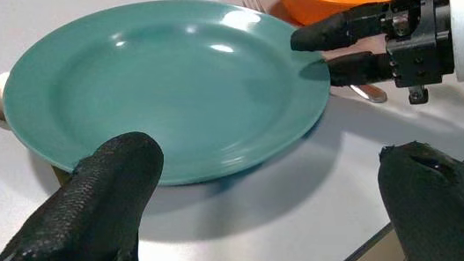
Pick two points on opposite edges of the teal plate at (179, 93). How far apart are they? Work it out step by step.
True size ~ 20.9 cm
Edge pixels: (4, 93), (327, 93)
Apparent size = 327 - 4 = 323 px
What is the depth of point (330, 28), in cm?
24.7
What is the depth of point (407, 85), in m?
0.225
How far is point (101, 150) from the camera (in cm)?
8.4
